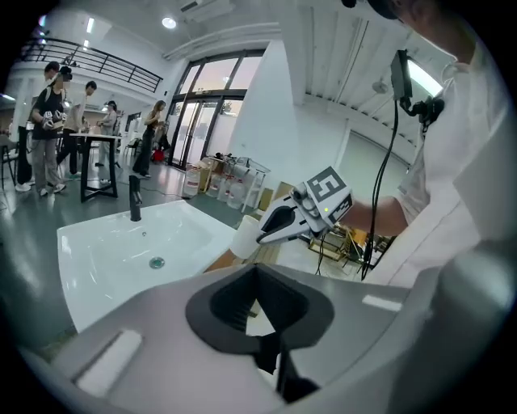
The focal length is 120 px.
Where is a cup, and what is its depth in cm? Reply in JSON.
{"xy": [245, 237], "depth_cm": 23.8}
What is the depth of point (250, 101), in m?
2.236
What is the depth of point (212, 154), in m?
3.119
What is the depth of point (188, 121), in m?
3.176
